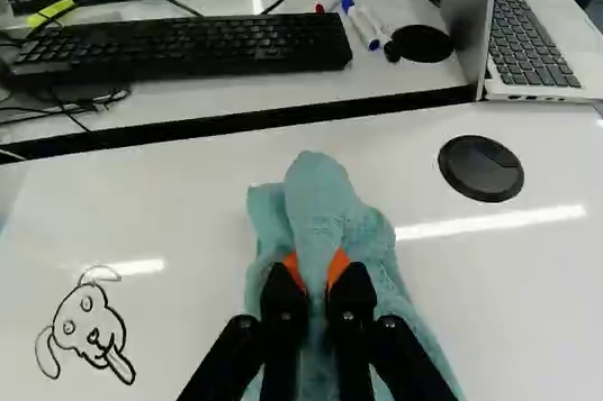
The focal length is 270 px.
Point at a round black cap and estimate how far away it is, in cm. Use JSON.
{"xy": [482, 167], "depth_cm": 29.4}
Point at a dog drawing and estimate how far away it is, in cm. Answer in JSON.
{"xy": [87, 328], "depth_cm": 22.4}
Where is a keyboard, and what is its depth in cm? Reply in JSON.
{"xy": [181, 47], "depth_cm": 34.3}
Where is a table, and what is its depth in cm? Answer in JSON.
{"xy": [557, 339], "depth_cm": 21.8}
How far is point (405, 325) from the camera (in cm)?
12.4
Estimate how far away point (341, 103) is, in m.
0.34
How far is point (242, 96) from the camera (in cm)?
34.1
